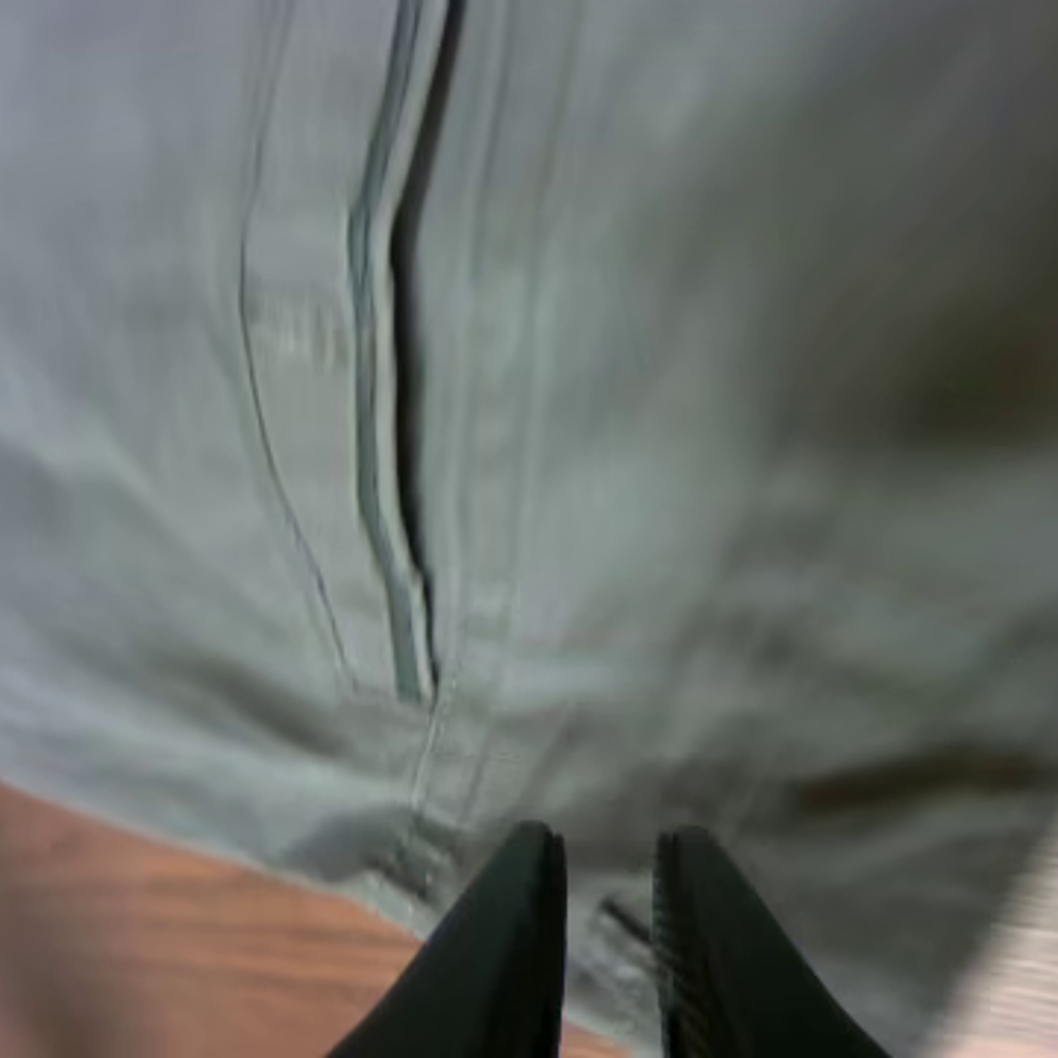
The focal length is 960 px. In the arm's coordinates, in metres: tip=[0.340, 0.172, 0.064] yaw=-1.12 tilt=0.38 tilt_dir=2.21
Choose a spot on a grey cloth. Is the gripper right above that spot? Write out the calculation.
Grey cloth: pixel (656, 501)
Going straight down, the gripper lands at: (773, 543)
Gap right in the picture ≈ -0.019 m
Gap up in the picture ≈ 0.004 m
Picture right, in the arm's axes = (cos(yaw), sin(yaw)) = (cos(-1.12), sin(-1.12)) = (0.436, -0.900)
Picture up, in the arm's axes = (-sin(yaw), cos(yaw)) = (0.900, 0.436)
Move = gap right × picture right + gap up × picture up = -0.019 × (0.436, -0.900) + 0.004 × (0.900, 0.436) = (-0.005, 0.019) m
New position = tip + move = (0.340, 0.172) + (-0.005, 0.019) = (0.335, 0.191) m
Length of the move = √((-0.005)² + 0.019²) = 0.01965 m
Lined up (within 0.02 m)? 0.01965 < 0.02, so yes
